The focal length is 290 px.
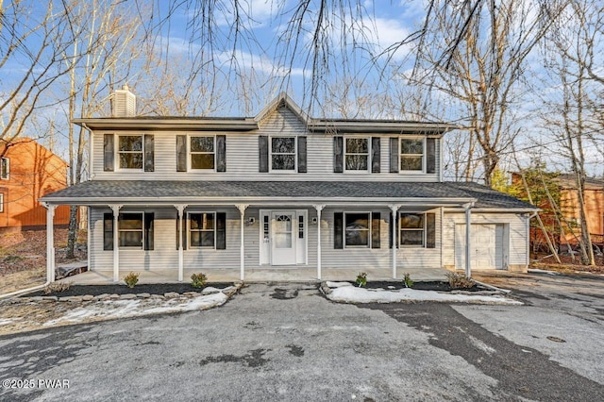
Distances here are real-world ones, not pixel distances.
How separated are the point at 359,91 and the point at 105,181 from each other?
33.5 ft

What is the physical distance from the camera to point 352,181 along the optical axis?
33.4 feet

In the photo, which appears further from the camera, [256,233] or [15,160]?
[15,160]

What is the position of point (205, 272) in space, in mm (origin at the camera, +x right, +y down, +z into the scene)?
(-3130, 2305, 9289)

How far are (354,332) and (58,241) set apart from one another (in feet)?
68.0

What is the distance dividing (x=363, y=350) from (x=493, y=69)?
3912mm

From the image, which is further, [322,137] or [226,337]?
[322,137]

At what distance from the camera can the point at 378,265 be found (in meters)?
9.93

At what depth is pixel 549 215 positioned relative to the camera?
14297mm

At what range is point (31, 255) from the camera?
43.2 feet

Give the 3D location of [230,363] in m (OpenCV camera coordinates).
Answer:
(-0.98, 2.23, 3.93)

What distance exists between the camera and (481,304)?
6.68 m

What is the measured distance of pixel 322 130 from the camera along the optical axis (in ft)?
33.1

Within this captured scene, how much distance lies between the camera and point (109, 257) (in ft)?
31.2

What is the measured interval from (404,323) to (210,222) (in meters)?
6.77

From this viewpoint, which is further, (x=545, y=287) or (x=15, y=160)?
(x=15, y=160)

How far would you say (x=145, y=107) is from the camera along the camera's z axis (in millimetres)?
16562

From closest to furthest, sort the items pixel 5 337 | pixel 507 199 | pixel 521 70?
pixel 521 70
pixel 5 337
pixel 507 199

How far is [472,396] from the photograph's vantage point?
325cm

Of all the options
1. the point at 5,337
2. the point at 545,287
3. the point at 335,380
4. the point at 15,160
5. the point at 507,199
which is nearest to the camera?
the point at 335,380

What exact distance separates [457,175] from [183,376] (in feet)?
61.3

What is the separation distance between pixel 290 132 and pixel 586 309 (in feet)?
29.7

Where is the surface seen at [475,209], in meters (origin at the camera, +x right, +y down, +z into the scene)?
(6.04, 0.28, 10.01)
